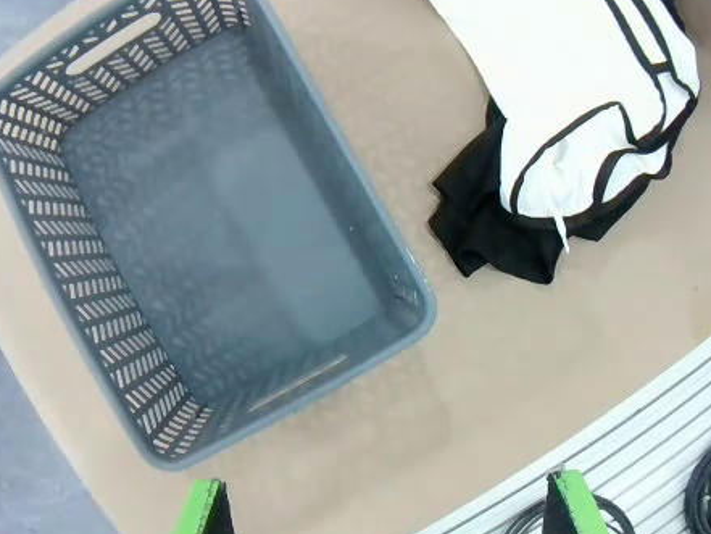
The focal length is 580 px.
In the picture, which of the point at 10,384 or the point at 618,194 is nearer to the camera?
the point at 618,194

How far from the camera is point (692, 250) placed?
1.634 feet

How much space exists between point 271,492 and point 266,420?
0.165 meters

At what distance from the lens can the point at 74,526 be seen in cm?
133.9

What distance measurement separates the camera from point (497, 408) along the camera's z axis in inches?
19.53

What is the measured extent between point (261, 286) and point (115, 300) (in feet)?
0.402

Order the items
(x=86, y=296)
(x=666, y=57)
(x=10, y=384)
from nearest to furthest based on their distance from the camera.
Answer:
(x=86, y=296) → (x=666, y=57) → (x=10, y=384)

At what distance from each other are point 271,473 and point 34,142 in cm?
35.1

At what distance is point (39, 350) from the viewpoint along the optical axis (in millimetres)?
483

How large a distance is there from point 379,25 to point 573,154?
0.201 m

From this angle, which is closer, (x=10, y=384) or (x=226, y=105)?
(x=226, y=105)

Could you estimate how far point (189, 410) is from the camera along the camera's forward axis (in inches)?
18.14

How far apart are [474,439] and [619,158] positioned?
27.0 cm

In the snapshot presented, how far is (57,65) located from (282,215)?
22.0cm

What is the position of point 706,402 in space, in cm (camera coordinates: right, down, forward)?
(45.9, 17.1, 65.2)

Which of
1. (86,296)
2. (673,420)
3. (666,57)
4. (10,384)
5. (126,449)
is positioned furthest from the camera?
(10,384)

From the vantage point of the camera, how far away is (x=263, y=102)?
1.571ft

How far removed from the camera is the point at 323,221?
0.483 meters

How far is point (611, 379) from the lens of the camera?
0.499 meters

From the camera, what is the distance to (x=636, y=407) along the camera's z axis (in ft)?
2.121

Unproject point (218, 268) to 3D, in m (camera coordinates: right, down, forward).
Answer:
(-0.115, 0.001, 0.482)

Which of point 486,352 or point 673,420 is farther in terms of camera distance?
point 673,420

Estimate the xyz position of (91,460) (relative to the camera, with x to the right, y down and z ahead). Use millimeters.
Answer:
(-249, 177, 488)
